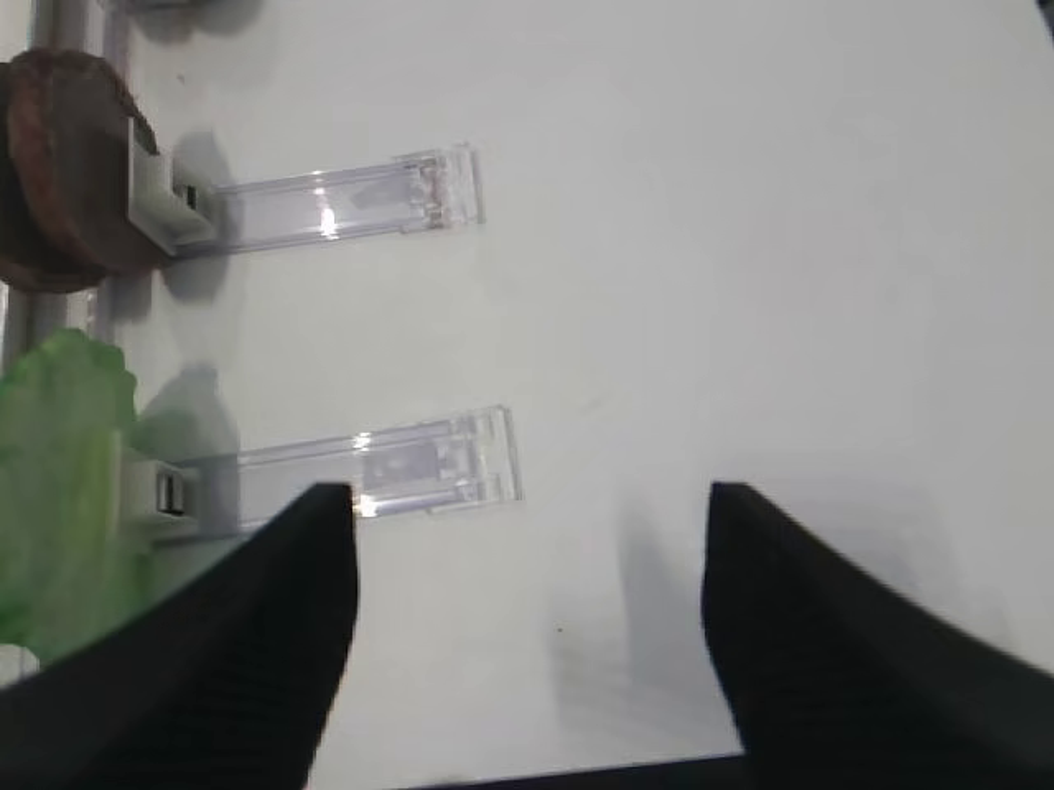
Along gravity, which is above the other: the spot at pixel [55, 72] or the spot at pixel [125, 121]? The spot at pixel [55, 72] is higher.
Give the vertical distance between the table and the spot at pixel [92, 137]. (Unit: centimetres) It's 6.6 cm up.
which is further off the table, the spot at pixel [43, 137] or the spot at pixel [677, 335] It's the spot at pixel [43, 137].
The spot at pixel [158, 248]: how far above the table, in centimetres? It's 1.9 cm up.
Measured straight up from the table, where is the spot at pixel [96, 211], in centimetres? Its height is 6.1 cm.
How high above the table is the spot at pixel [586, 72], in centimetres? Its height is 0.0 cm.
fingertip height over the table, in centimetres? The drop is 19.4 cm.
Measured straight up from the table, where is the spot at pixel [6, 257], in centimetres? It's 6.5 cm up.
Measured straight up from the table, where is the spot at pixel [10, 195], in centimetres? It's 6.7 cm up.
